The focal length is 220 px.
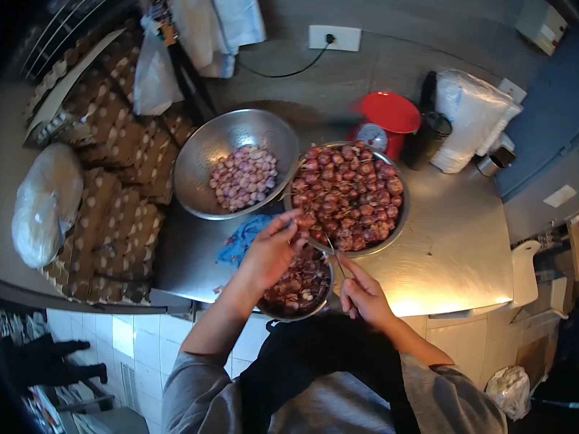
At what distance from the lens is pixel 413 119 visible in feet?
1.62

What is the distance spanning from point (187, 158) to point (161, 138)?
0.12 m

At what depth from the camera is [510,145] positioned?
42.0 cm

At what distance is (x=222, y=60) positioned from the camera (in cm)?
45.3

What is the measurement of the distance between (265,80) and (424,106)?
19.21 inches

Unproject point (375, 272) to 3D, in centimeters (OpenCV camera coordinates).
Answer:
(22.5, 14.6, 54.0)

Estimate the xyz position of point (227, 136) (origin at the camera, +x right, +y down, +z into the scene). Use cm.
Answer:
(-19.0, -24.1, 62.1)

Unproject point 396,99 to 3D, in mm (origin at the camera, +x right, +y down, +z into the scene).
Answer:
(283, -325, 492)

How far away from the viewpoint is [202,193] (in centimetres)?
59.3

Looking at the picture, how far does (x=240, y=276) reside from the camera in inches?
12.76

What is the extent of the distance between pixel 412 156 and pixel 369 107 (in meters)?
0.21

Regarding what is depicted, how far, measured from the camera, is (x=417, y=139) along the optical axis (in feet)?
1.74

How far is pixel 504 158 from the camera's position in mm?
469

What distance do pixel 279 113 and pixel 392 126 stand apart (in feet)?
1.20

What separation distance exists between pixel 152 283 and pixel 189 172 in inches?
13.36

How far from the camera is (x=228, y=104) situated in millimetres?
646

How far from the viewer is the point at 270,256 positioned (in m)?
0.33
